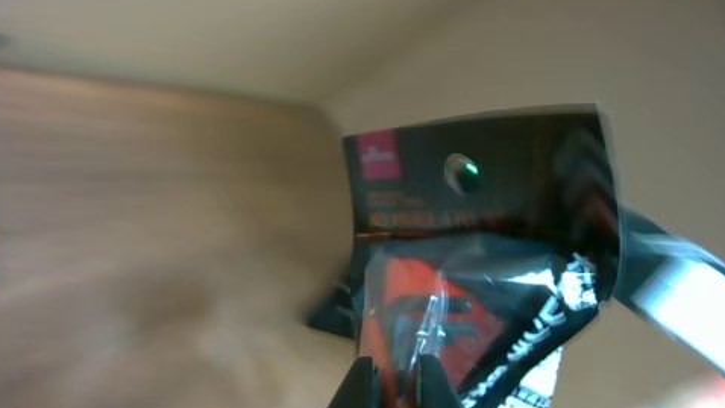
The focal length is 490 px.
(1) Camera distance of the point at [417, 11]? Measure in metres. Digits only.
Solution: 0.729
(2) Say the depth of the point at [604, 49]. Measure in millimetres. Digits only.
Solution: 703
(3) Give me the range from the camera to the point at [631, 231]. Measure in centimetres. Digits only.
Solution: 31.8
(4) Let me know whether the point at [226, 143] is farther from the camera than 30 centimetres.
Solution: yes
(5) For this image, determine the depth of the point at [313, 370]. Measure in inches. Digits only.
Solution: 19.7
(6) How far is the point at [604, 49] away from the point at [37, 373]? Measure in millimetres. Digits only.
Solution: 757
